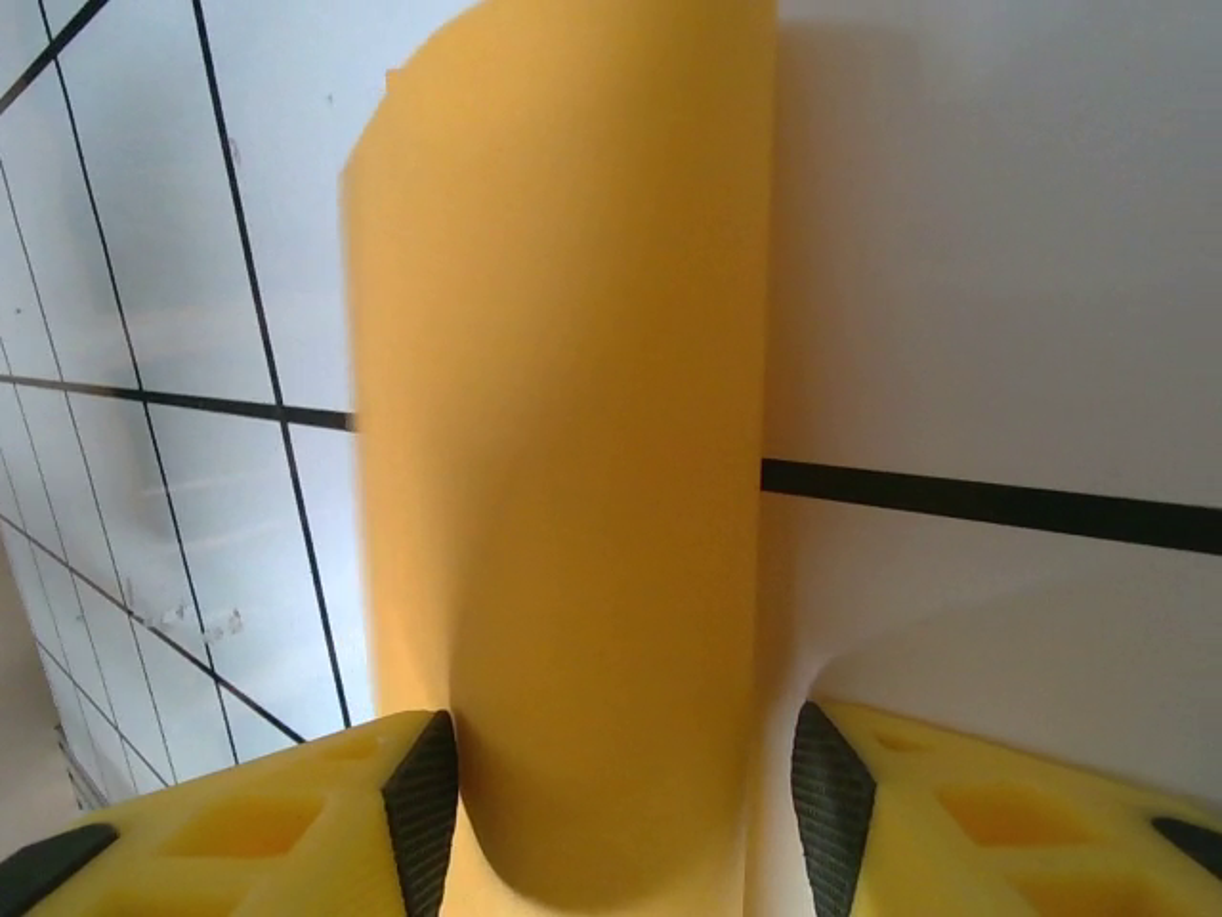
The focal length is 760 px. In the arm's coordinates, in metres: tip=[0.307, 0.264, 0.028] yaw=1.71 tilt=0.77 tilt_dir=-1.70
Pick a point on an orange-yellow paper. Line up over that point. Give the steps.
Orange-yellow paper: pixel (558, 172)
Where the gripper would land: (627, 745)
Gap right in the picture ≈ -0.006 m
Gap up in the picture ≈ 0.066 m
Picture right, in the arm's axes = (cos(yaw), sin(yaw)) = (cos(1.71), sin(1.71)) = (-0.139, 0.990)
Picture up, in the arm's axes = (-sin(yaw), cos(yaw)) = (-0.990, -0.139)
Move = gap right · picture right + gap up · picture up = -0.006 · (-0.139, 0.990) + 0.066 · (-0.990, -0.139) = (-0.065, -0.015) m
Goal = tip + move = (0.307, 0.264) + (-0.065, -0.015) = (0.242, 0.249) m
Length of the move = √((-0.065)² + (-0.015)²) = 0.067 m
Lined up before moving (within 0.02 m)? 0.067 ≥ 0.02, so no
